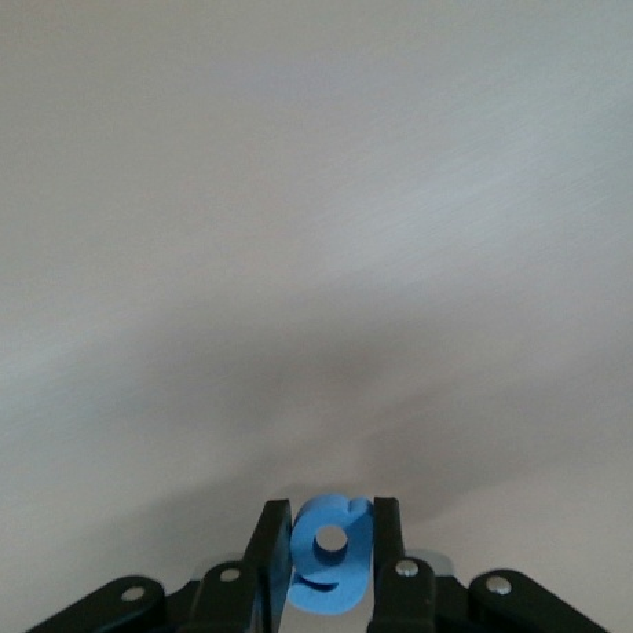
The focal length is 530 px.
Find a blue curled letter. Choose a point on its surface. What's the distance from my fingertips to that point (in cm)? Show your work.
Where the fingertips would meet: pixel (331, 526), depth ≈ 16.4 cm
Blue curled letter: pixel (330, 578), depth ≈ 14.6 cm
Forward = object depth − fingertip depth = 14.6 − 16.4 = -1.8 cm
Right of the fingertips ≈ 0.1 cm
Down from the fingertips ≈ 0.8 cm
Straight-line distance = √(forward² + right² + down²) = √((-1.8)² + 0.1² + 0.8²) = 2.0 cm
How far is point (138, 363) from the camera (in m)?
0.186
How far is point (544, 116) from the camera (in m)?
0.179
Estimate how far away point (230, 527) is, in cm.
19.1
